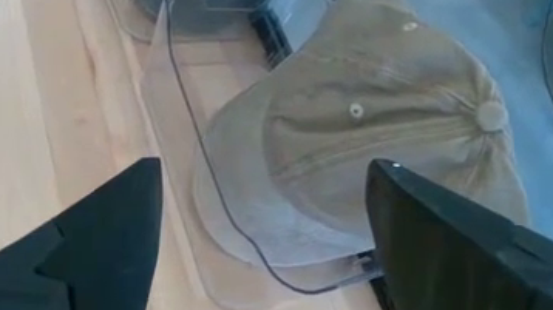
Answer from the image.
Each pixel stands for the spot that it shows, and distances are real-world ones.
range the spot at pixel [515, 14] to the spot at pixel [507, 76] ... 590 millimeters.
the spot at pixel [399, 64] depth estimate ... 303 millimeters.
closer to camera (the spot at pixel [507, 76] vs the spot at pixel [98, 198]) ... The spot at pixel [98, 198].
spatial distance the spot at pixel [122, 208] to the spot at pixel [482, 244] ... 53 millimeters.
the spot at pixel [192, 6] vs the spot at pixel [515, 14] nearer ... The spot at pixel [192, 6].
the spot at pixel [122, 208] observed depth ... 78 millimeters.
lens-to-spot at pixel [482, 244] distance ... 74 millimeters.
